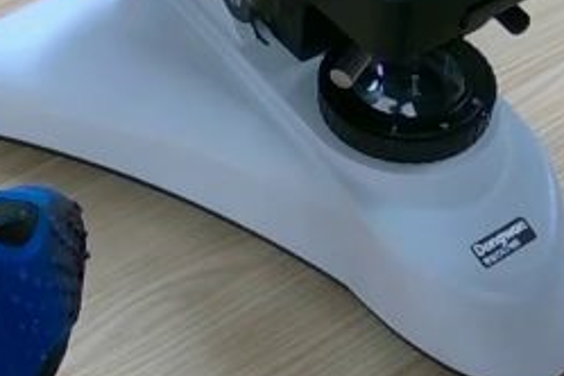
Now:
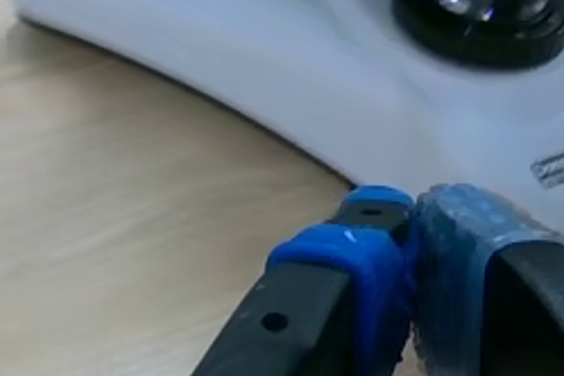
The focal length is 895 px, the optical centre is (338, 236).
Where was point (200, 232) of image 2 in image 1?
[170, 331]
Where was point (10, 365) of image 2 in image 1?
out of view
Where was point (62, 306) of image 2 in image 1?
out of view
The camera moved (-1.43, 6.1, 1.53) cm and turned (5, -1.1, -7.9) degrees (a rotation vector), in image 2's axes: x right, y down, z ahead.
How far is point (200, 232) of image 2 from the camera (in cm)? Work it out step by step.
Same point in image 1: (170, 331)
Lens distortion: small
Without the rotation = (170, 331) rotated by (-5, 1.1, 7.9) degrees = (169, 387)
Parallax in y = 387 - 232 = 155 px
Pixels from centre = 387 - 236 = 151 px
Depth = (focal length * move down - pixels from centre * move ahead) / parallax = (895 * 6.1 - 151 * 1.53) / 155 = (5459.5 - 231.03) / 155 = 5228.47 / 155 = 33.7 cm
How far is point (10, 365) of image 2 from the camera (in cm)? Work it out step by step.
Same point in image 1: out of view, so can't triangulate
Depth by eye ≈ 28.7 cm
